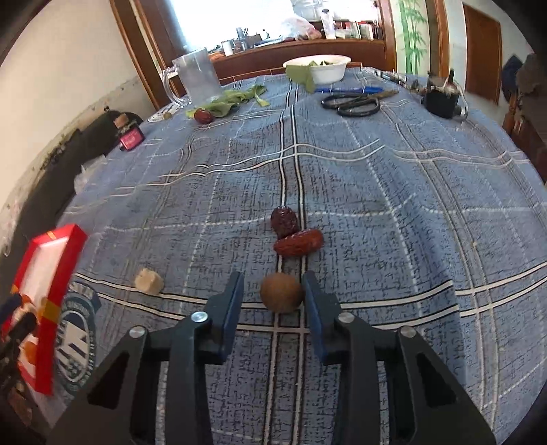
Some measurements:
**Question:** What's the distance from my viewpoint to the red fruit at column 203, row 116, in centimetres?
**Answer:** 33.4 cm

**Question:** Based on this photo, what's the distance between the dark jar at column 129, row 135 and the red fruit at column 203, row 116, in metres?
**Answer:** 0.211 m

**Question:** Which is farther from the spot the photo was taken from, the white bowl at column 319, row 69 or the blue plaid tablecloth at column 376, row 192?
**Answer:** the white bowl

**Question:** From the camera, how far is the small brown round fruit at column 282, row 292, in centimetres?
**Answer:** 10.9 cm

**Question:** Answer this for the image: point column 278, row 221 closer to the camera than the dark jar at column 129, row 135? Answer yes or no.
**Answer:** yes

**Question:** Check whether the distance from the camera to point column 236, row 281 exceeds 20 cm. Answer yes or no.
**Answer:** no

